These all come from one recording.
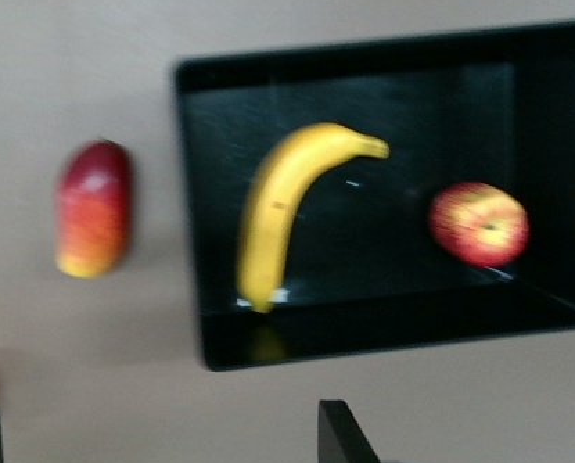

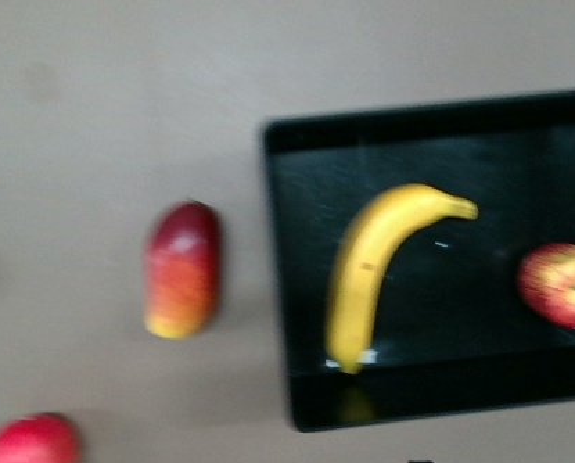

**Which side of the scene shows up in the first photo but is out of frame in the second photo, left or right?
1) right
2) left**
1

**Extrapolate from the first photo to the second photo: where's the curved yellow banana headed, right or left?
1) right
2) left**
1

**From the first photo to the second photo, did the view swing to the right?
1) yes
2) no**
2

